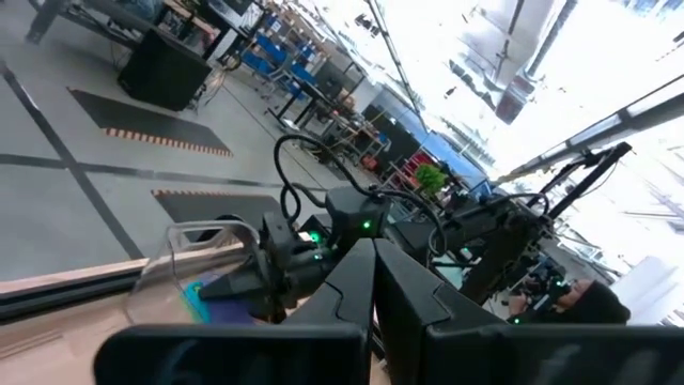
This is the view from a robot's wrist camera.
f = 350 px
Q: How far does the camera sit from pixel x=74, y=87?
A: 248cm or so.
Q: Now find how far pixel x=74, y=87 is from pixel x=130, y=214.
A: Roughly 132cm in a straight line.
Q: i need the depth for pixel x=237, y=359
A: Depth: 4cm.
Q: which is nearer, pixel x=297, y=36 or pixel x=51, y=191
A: The closer one is pixel x=51, y=191.
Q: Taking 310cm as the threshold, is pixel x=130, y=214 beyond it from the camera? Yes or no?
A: no
